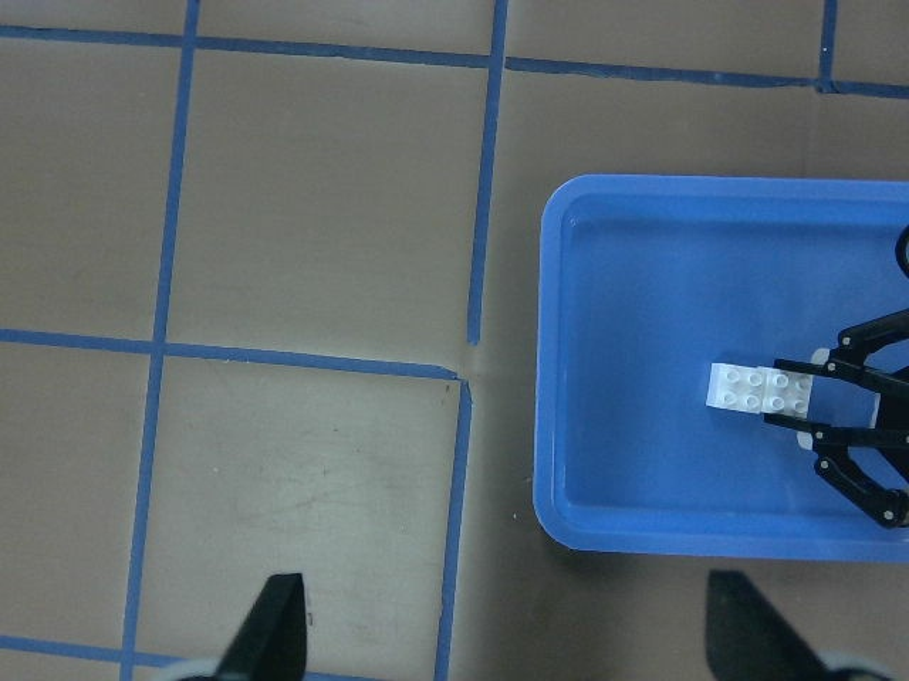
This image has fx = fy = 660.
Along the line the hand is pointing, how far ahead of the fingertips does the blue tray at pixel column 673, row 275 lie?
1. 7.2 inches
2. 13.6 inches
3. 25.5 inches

2

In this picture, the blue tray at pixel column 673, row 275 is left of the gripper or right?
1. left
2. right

2

